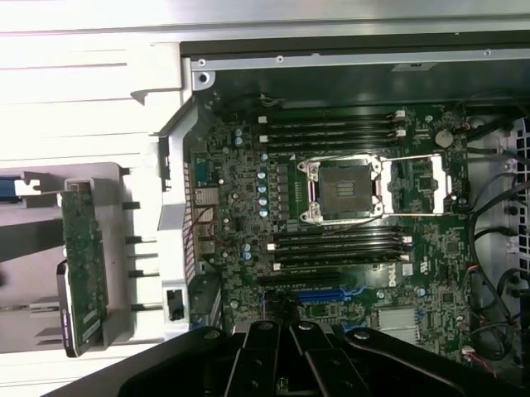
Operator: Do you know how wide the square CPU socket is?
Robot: 5.8 cm
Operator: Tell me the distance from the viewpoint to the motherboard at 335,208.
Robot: 36.0 cm
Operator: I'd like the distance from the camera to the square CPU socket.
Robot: 36.0 cm
